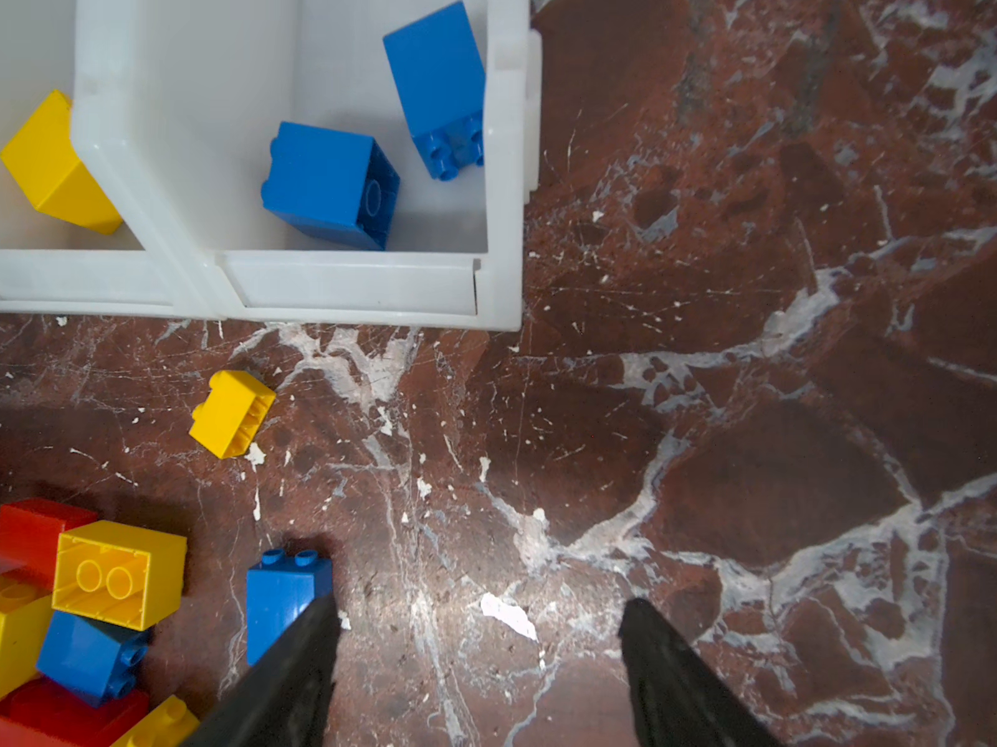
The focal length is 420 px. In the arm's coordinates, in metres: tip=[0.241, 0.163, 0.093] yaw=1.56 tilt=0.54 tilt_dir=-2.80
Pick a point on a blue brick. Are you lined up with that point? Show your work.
Blue brick: at (92, 652)
Going straight down, the gripper lands at: (511, 509)
Gap right in the image ~ -0.193 m
Gap up in the image ~ -0.065 m
Image right, in the arm's axes = (cos(yaw), sin(yaw)) = (cos(1.56), sin(1.56)) = (0.011, 1.000)
Image up, in the arm's axes = (-sin(yaw), cos(yaw)) = (-1.000, 0.011)
Move = gap right * image right + gap up * image up = -0.193 * (0.011, 1.000) + (-0.065) * (-1.000, 0.011) = (0.063, -0.194) m
Goal = tip + move = (0.241, 0.163) + (0.063, -0.194) = (0.304, -0.031) m
Distance to move = sqrt(0.063**2 + (-0.194)**2) = 0.204 m
Lined up (within 0.02 m)? 0.204 >= 0.02, so no
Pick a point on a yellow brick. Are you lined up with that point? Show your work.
Yellow brick: at (117, 582)
Going straight down, the gripper lands at: (511, 509)
Gap right in the image ~ -0.173 m
Gap up in the image ~ -0.031 m
Image right, in the arm's axes = (cos(yaw), sin(yaw)) = (cos(1.56), sin(1.56)) = (0.011, 1.000)
Image up, in the arm's axes = (-sin(yaw), cos(yaw)) = (-1.000, 0.011)
Move = gap right * image right + gap up * image up = -0.173 * (0.011, 1.000) + (-0.031) * (-1.000, 0.011) = (0.029, -0.173) m
Goal = tip + move = (0.241, 0.163) + (0.029, -0.173) = (0.270, -0.010) m
Distance to move = sqrt(0.029**2 + (-0.173)**2) = 0.175 m
Lined up (within 0.02 m)? 0.175 >= 0.02, so no
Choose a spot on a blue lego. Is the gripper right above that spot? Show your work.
Blue lego: at (329, 190)
Going straight down, the gripper lands at: (511, 509)
Gap right in the image ~ -0.062 m
Gap up in the image ~ 0.117 m
Image right, in the arm's axes = (cos(yaw), sin(yaw)) = (cos(1.56), sin(1.56)) = (0.011, 1.000)
Image up, in the arm's axes = (-sin(yaw), cos(yaw)) = (-1.000, 0.011)
Move = gap right * image right + gap up * image up = -0.062 * (0.011, 1.000) + 0.117 * (-1.000, 0.011) = (-0.118, -0.061) m
Goal = tip + move = (0.241, 0.163) + (-0.118, -0.061) = (0.123, 0.102) m
Distance to move = sqrt((-0.118)**2 + (-0.061)**2) = 0.133 m
Lined up (within 0.02 m)? 0.133 >= 0.02, so no
